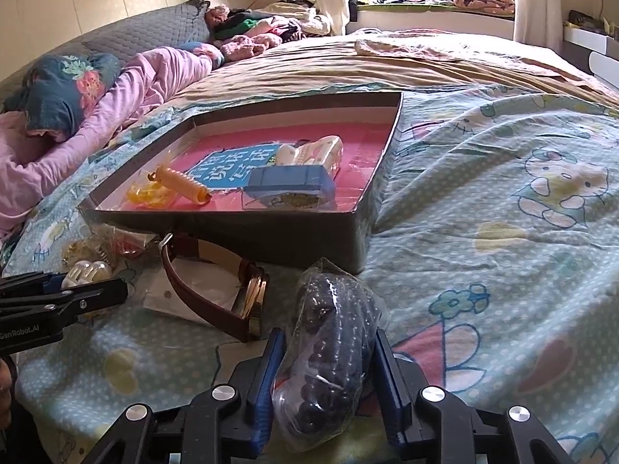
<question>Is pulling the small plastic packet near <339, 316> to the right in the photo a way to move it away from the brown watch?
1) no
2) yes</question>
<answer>2</answer>
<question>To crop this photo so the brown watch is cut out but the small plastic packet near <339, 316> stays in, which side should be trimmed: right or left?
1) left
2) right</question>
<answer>1</answer>
